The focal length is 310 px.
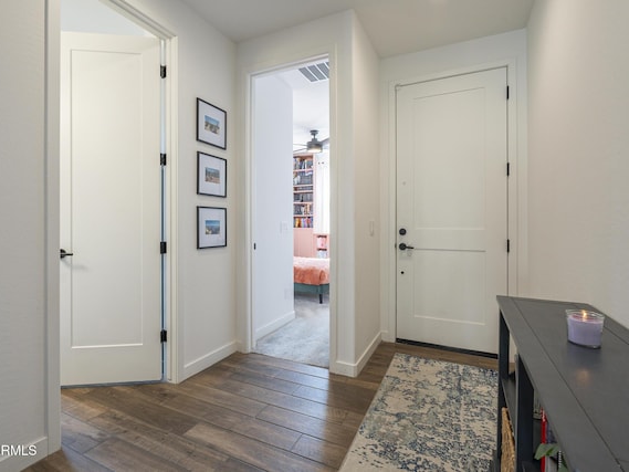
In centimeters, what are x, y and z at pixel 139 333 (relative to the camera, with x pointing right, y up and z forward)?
(-122, -68, 214)

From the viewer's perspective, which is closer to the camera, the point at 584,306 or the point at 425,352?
the point at 584,306

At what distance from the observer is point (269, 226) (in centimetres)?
324

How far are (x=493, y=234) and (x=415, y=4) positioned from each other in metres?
1.85

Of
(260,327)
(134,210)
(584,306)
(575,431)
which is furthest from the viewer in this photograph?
(260,327)

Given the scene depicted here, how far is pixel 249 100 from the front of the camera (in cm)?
269

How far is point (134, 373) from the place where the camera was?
214 centimetres

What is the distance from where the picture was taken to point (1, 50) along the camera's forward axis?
1296mm

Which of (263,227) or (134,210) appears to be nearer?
(134,210)

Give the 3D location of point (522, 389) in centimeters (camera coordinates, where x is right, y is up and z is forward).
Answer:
(58, -43, 87)

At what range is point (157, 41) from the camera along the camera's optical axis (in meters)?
2.12

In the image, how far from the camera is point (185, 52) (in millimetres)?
2202

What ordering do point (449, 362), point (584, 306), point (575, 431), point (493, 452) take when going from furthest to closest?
point (449, 362) > point (493, 452) > point (584, 306) > point (575, 431)

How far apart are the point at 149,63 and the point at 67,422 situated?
7.46 feet

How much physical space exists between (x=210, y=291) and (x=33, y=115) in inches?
59.6

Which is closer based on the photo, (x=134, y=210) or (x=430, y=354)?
(x=134, y=210)

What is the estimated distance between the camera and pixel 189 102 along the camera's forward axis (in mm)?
2240

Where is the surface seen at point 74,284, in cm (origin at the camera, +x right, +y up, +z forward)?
(-160, -32, 205)

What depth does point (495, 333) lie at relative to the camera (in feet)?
8.60

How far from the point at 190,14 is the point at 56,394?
251 centimetres

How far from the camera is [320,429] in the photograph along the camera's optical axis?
5.53 feet

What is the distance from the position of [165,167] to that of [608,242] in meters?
2.38

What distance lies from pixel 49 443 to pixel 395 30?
3.42 m
